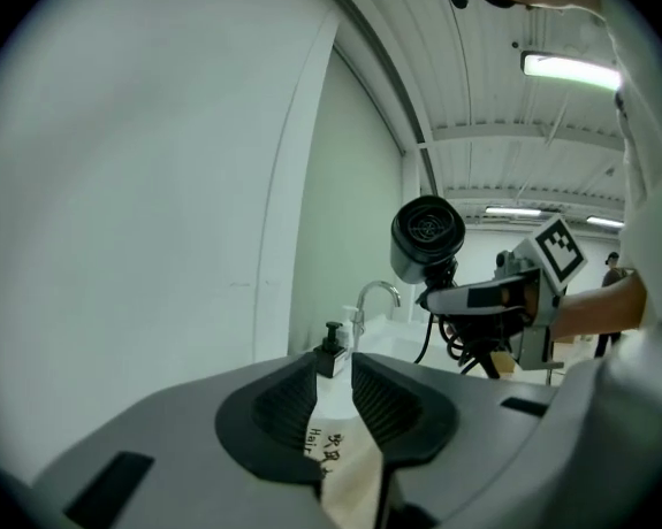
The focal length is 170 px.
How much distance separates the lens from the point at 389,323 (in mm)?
993

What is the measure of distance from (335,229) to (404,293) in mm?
1340

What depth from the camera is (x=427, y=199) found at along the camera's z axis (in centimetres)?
16.5

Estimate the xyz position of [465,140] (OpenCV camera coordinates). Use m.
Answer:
(1.652, -1.548, 1.543)

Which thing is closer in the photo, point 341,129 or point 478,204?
point 341,129

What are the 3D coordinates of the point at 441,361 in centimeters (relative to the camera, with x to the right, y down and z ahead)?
(50.2, 44.4, 64.4)

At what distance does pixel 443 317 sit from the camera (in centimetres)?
16.7

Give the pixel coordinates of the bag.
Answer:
(343, 462)

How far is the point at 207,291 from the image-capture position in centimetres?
26.6

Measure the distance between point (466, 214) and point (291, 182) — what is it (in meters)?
5.017

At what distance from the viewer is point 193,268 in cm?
24.8

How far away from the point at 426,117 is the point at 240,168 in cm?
214.9

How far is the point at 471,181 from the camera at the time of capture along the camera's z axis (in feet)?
8.368

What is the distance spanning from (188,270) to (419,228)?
337 mm

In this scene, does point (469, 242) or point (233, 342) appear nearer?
point (233, 342)

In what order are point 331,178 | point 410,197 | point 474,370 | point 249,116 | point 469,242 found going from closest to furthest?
point 249,116
point 474,370
point 331,178
point 410,197
point 469,242

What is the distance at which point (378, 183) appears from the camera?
49.10 inches

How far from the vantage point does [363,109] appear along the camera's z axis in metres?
1.041
